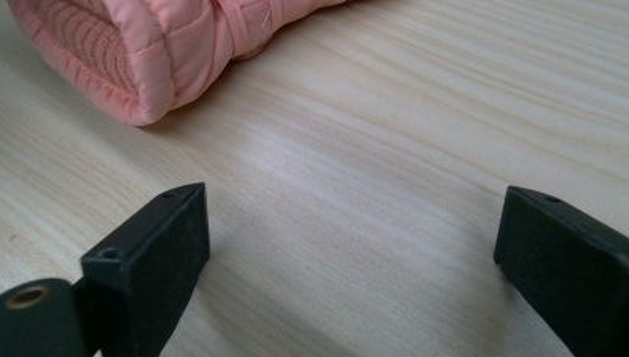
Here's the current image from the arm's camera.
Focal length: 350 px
Q: How do the surface at column 21, row 179 and the surface at column 185, row 322 compare, which is closer to the camera?
A: the surface at column 185, row 322
B: the surface at column 21, row 179
A: A
Q: Okay, the surface at column 529, row 161 versus the surface at column 440, row 16: which one's closer to the camera?
A: the surface at column 529, row 161
B: the surface at column 440, row 16
A: A
Q: How far apart are the surface at column 121, row 207 and the surface at column 123, row 59 in real space, point to point?
A: 2 in
B: 1 in
A: A
